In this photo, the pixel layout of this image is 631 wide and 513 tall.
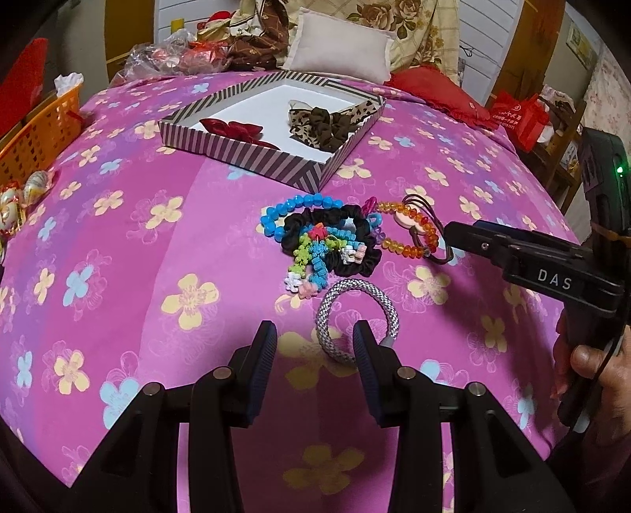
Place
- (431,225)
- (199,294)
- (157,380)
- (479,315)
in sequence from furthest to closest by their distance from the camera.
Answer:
(431,225) → (479,315) → (199,294) → (157,380)

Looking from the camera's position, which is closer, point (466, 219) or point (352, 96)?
point (466, 219)

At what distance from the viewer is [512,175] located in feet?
1.342

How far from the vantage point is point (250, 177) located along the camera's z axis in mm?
225

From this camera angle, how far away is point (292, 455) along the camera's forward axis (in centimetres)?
10.5

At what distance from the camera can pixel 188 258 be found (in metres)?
0.164

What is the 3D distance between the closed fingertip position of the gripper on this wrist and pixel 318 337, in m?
0.018

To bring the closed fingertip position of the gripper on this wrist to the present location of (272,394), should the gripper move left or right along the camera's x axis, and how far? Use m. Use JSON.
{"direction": "left", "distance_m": 0.025}

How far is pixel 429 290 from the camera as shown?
181 mm

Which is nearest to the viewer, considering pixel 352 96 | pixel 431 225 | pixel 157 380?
pixel 157 380

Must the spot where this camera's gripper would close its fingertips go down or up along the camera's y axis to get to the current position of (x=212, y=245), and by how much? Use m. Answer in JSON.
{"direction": "up", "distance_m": 0.050}

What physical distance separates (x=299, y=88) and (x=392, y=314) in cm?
48.2

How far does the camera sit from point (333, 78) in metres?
0.498

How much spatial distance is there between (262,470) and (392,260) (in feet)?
0.584

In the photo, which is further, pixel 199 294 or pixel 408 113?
pixel 408 113

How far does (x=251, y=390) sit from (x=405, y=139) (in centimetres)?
40.9

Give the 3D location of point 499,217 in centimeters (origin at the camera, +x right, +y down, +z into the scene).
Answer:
(26.5, -6.9, 27.3)

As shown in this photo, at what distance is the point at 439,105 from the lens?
0.562 meters

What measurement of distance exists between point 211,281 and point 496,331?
0.238 metres

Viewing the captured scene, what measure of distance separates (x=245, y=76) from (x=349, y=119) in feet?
1.410

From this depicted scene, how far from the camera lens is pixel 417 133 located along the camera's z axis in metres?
0.379

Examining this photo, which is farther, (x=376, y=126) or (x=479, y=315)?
(x=376, y=126)

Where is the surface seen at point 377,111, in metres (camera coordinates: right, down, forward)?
(0.096, -0.238, 0.314)

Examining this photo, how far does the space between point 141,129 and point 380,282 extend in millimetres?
380

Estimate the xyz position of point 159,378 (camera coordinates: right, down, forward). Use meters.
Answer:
(-0.096, 0.069, 0.114)

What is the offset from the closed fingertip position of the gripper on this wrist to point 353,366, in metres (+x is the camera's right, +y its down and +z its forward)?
(0.024, 0.028, 0.009)

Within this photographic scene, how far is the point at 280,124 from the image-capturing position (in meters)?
0.296
